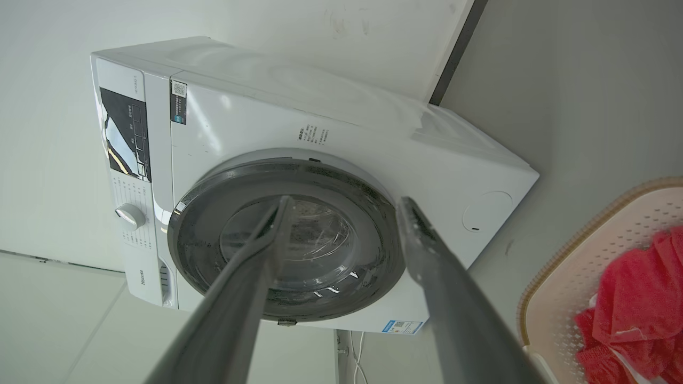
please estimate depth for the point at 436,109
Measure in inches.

37.7in

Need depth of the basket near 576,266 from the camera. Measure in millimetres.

364mm

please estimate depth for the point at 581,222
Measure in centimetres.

47.2cm

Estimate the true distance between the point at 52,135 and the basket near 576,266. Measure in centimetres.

175.2cm

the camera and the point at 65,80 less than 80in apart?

yep

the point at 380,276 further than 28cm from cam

yep

